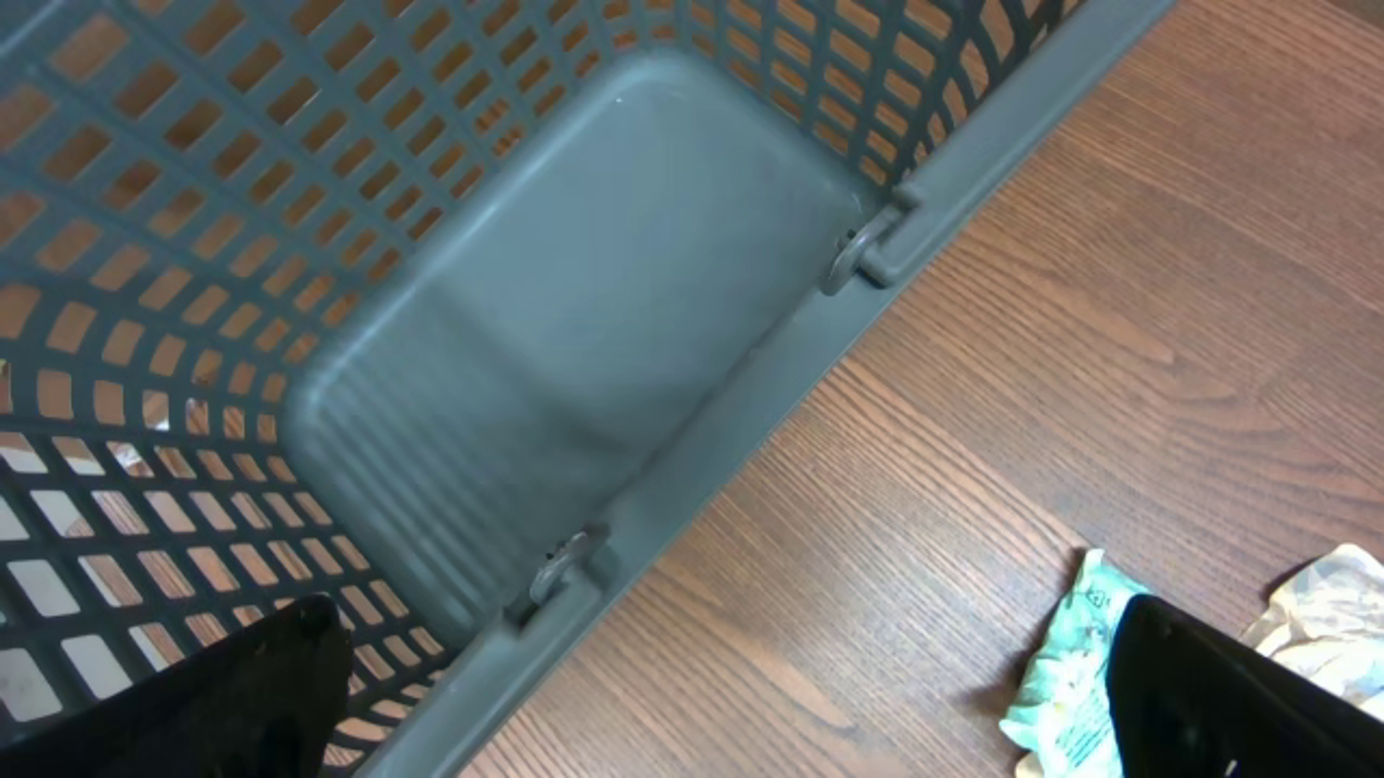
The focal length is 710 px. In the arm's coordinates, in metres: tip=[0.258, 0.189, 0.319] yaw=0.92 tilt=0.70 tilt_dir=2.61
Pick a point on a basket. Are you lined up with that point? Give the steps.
Basket: at (543, 325)
Spot straight below the gripper: (749, 582)
Gap right in the picture ≈ -0.126 m
Gap up in the picture ≈ 0.154 m
Picture right, in the arm's axes = (cos(yaw), sin(yaw)) = (cos(0.92), sin(0.92)) = (0.606, 0.796)
Picture up, in the arm's axes = (-sin(yaw), cos(yaw)) = (-0.796, 0.606)
Move = gap right * picture right + gap up * picture up = -0.126 * (0.606, 0.796) + 0.154 * (-0.796, 0.606) = (-0.199, -0.007) m
Goal = tip + move = (0.258, 0.189) + (-0.199, -0.007) = (0.059, 0.182) m
Length of the move = sqrt((-0.199)^2 + (-0.007)^2) = 0.199 m
Lined up (within 0.02 m)? 0.199 >= 0.02, so no
